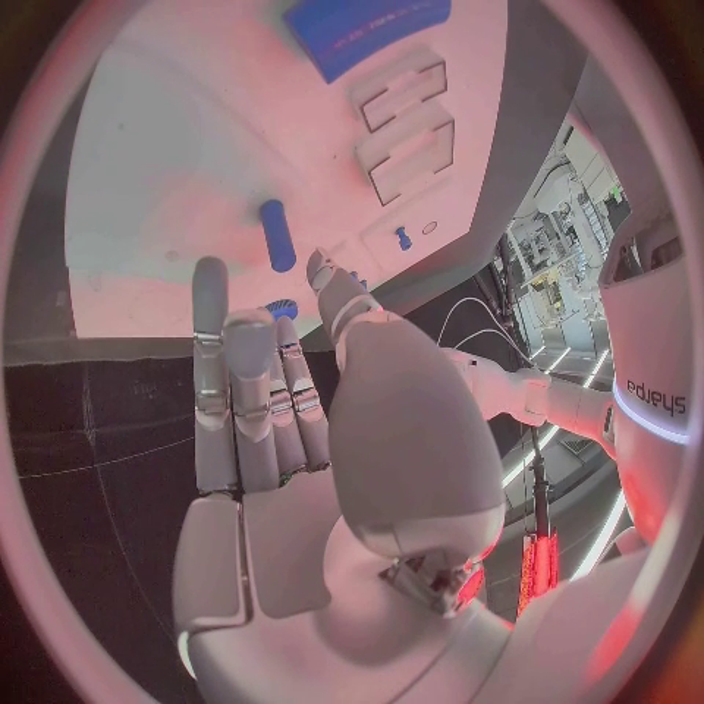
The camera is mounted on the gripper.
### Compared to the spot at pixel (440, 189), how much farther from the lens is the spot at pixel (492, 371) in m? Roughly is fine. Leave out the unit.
0.17

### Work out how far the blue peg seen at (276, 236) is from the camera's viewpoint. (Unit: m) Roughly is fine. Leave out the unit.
0.11

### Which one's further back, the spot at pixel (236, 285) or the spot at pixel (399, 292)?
spot at pixel (399, 292)

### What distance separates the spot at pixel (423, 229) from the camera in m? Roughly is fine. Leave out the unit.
0.23

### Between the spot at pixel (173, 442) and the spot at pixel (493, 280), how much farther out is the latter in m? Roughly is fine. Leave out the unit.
0.11

